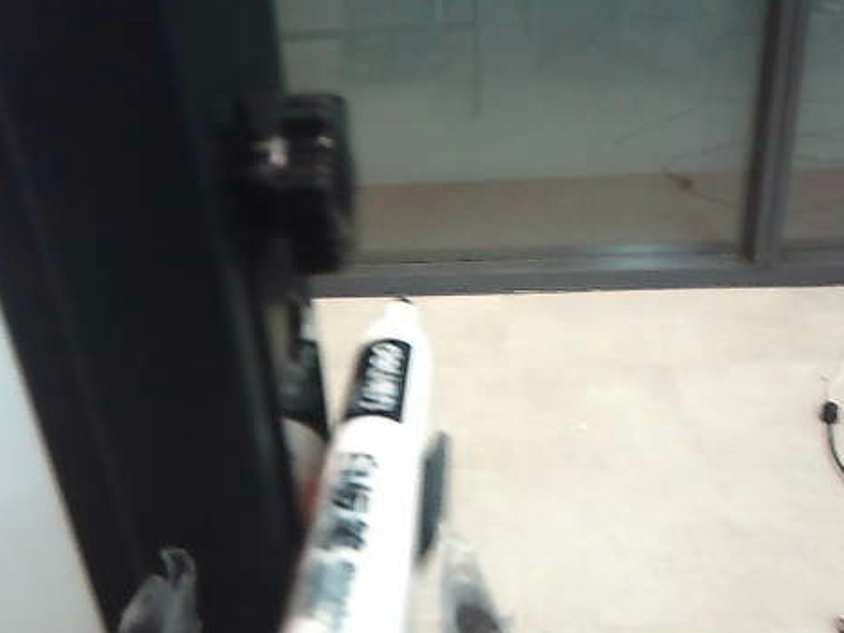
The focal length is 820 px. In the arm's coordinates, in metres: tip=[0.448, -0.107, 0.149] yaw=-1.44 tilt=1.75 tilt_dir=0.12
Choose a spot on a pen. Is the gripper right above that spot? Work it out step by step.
Pen: at (357, 520)
Where the gripper would land: (318, 585)
Error right in the picture ≈ 0.004 m
Error up in the picture ≈ 0.012 m
Picture right, in the arm's axes = (cos(yaw), sin(yaw)) = (cos(-1.44), sin(-1.44)) = (0.130, -0.991)
Picture up, in the arm's axes = (-sin(yaw), cos(yaw)) = (0.991, 0.130)
Move = error right × picture right + error up × picture up = 0.004 × (0.130, -0.991) + 0.012 × (0.991, 0.130) = (0.012, -0.002) m
Goal = tip + move = (0.448, -0.107) + (0.012, -0.002) = (0.460, -0.109) m
Distance to move = √(0.012² + (-0.002)²) = 0.012 m
Lined up (within 0.02 m)? 0.012 < 0.02, so yes
